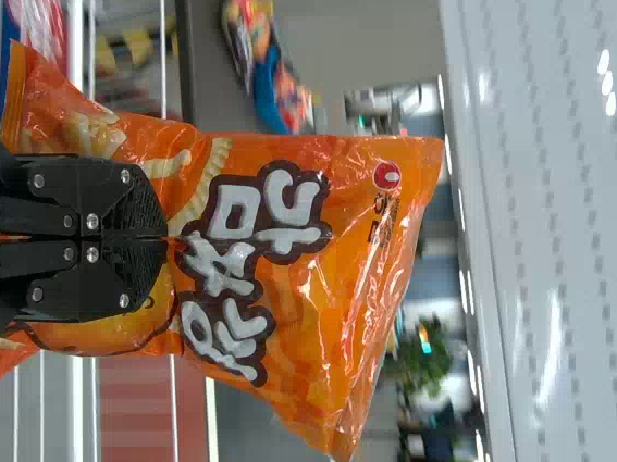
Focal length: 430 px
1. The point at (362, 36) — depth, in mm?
about 1723 mm
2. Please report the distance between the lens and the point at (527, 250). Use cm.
about 30.2 cm
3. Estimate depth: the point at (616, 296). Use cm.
about 29.2 cm
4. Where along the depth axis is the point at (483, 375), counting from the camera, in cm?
about 29.5 cm
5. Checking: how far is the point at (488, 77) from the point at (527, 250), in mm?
about 127 mm
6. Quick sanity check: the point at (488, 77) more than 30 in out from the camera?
no
